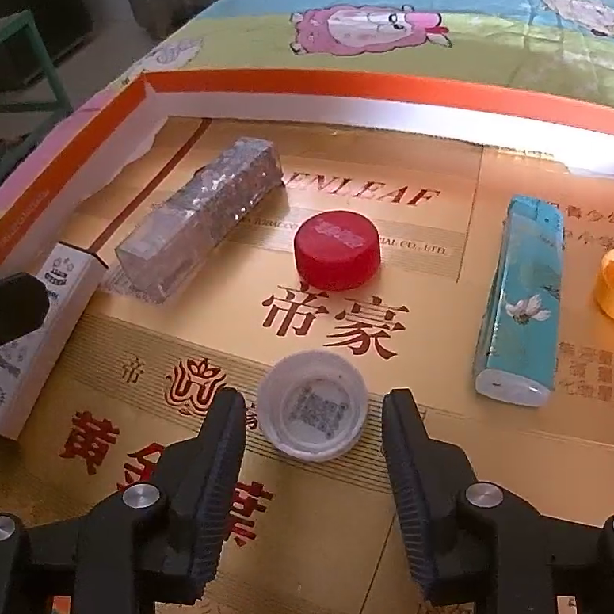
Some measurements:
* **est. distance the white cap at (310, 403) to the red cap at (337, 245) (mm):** 55
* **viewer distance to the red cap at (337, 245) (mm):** 165
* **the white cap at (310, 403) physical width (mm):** 30
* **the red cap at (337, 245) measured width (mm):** 29
